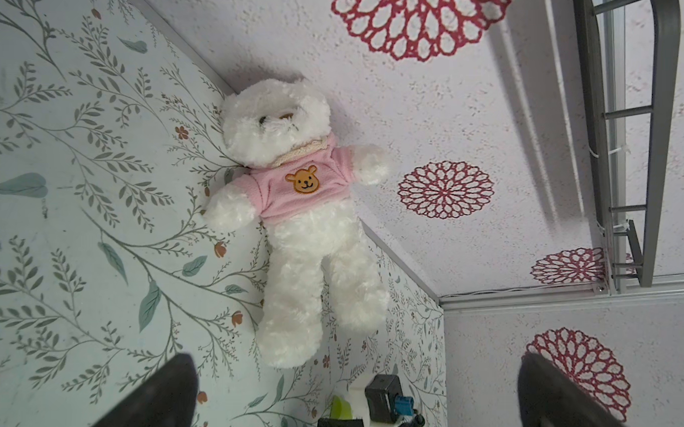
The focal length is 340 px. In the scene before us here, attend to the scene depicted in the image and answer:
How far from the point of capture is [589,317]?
30.07 inches

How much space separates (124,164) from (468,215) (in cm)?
55.2

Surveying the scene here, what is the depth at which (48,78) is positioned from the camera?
0.277m

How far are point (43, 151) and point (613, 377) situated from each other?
0.994 meters

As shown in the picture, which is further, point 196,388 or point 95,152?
point 95,152

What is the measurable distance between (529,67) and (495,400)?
0.737m

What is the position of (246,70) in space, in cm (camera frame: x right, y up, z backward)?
(-12.5, 17.7, -43.4)

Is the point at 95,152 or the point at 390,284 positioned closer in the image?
the point at 95,152

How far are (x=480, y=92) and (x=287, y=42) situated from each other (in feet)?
0.830

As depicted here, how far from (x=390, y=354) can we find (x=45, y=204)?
1.785 feet

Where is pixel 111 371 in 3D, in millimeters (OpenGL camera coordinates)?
(-180, -115, -287)

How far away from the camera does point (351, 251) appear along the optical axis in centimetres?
42.0

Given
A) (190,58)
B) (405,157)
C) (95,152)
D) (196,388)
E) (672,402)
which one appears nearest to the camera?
(196,388)

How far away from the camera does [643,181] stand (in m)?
0.496

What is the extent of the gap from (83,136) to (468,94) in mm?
414

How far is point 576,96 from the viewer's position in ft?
1.306

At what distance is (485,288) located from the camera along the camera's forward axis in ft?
2.870

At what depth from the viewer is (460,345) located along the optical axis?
892 millimetres

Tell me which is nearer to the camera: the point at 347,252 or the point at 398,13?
the point at 398,13

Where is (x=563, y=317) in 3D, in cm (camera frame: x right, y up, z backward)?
(52.9, -23.1, -79.0)

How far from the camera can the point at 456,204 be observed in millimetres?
617

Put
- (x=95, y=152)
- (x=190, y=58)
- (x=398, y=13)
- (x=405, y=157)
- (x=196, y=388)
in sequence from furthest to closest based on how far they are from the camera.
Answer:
(x=405, y=157) → (x=190, y=58) → (x=398, y=13) → (x=95, y=152) → (x=196, y=388)

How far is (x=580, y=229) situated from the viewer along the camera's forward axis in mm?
626
